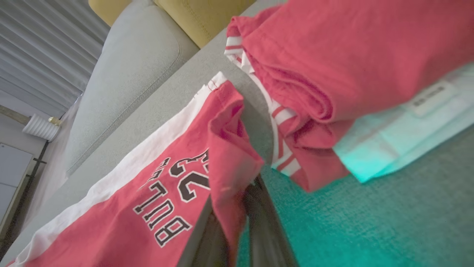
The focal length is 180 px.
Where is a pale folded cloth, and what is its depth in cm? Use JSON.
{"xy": [407, 129], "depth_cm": 8.6}
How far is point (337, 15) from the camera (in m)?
0.10
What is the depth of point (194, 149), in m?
0.14
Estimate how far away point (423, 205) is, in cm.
8.1
